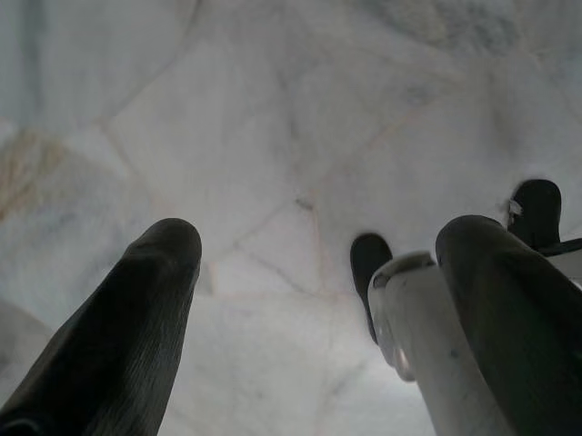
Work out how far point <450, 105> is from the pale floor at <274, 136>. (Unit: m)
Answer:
0.278
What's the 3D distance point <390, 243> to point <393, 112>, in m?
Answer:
0.208
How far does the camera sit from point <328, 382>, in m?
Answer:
0.620
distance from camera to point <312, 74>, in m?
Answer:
0.585
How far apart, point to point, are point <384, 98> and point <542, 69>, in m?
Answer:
0.236
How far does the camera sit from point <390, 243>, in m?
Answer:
0.594
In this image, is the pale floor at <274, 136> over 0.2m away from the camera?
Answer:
Yes.
